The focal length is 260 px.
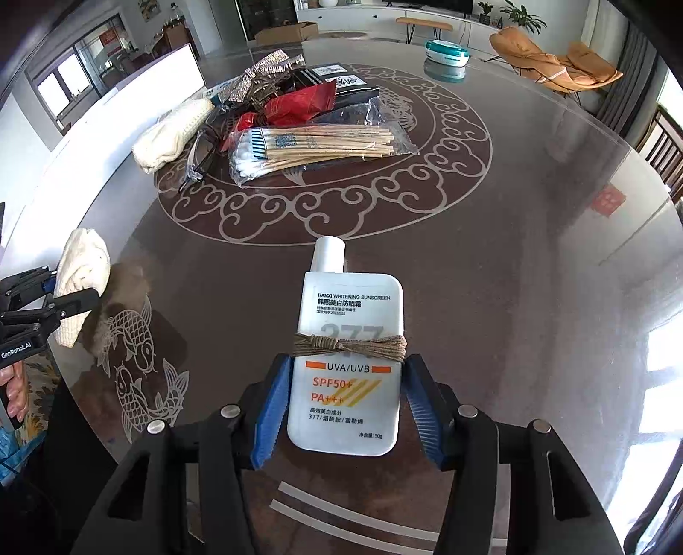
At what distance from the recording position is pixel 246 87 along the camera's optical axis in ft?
0.66

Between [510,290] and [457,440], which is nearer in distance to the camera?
[457,440]

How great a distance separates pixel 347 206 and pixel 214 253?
0.10m

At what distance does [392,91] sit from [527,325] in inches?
11.08

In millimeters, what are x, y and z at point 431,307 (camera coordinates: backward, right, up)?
(-140, 48, -9)

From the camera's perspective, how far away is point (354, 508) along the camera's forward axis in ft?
0.33

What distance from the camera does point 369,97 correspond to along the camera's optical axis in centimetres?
19.0

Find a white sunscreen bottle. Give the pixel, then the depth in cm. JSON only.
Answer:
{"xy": [348, 308], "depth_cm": 11.9}

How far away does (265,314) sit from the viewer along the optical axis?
14.6 cm

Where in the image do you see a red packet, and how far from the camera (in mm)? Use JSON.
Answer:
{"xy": [299, 103], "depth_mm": 164}

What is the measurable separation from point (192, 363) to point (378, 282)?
12.1 cm

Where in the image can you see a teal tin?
(446, 54)

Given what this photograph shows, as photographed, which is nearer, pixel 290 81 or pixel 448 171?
pixel 448 171

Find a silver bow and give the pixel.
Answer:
(261,68)

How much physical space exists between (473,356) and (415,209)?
101 millimetres

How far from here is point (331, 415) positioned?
103 millimetres

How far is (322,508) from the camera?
102 millimetres

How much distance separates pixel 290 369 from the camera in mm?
111

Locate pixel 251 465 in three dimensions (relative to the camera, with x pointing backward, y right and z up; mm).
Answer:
(-61, -27, -51)

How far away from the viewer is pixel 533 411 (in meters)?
0.11

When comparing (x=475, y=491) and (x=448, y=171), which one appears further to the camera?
(x=448, y=171)
